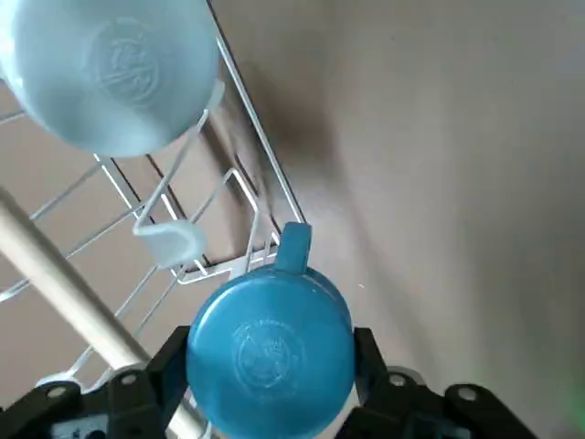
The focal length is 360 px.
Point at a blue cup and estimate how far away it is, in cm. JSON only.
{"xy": [271, 358], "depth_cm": 12.3}
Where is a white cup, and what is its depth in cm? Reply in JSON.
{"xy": [119, 68], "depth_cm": 10.7}
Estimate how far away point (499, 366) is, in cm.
39.6
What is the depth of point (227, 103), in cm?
26.3
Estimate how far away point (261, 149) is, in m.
0.281
